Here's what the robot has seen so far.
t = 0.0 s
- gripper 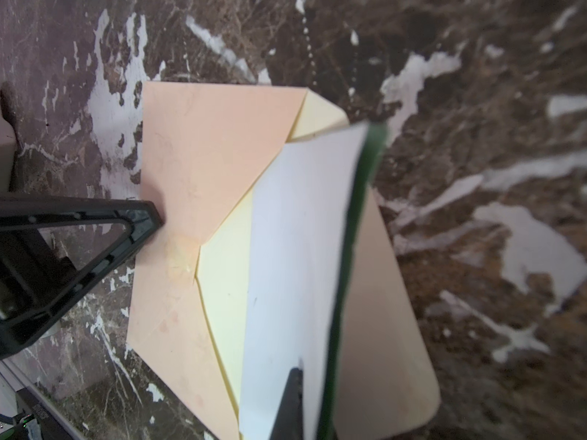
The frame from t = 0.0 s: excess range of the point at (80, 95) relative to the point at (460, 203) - 12.9cm
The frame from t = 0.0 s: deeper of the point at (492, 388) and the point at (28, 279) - The point at (28, 279)
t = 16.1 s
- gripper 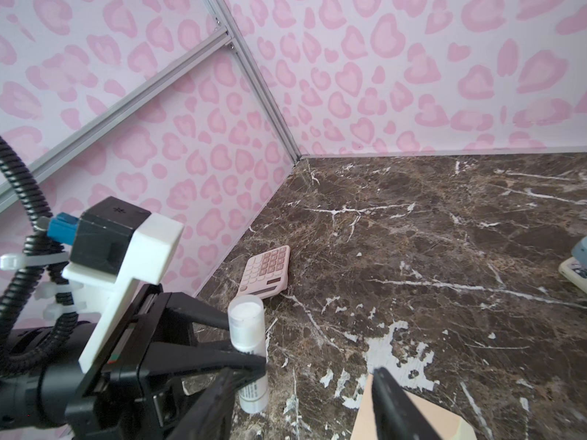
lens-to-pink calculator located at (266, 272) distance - 54.7cm
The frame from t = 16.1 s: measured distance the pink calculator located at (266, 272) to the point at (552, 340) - 45.3cm
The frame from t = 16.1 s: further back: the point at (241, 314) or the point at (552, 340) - The point at (552, 340)
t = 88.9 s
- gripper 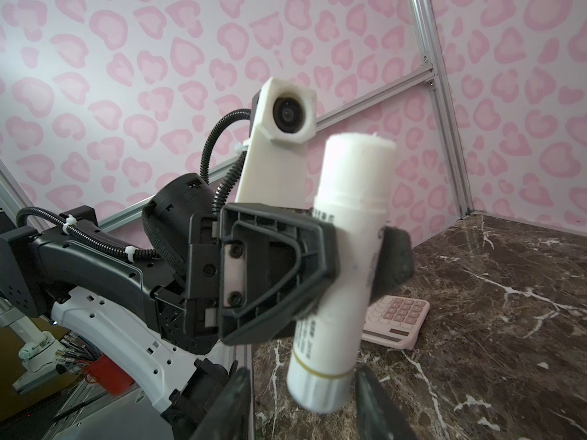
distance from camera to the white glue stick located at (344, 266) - 7.7cm
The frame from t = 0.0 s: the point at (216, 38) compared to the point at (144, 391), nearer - The point at (216, 38)
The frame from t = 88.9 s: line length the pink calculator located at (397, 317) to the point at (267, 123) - 44.2cm
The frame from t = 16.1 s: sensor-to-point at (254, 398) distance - 20.0cm
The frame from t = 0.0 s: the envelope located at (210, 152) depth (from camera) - 11.8cm
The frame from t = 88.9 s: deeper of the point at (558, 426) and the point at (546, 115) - The point at (546, 115)
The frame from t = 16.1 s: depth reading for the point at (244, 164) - 79.6cm
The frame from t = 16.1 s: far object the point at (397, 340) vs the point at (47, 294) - The point at (397, 340)
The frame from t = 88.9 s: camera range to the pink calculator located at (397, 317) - 46.2cm
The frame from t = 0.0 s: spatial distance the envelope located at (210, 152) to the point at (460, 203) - 10.2cm
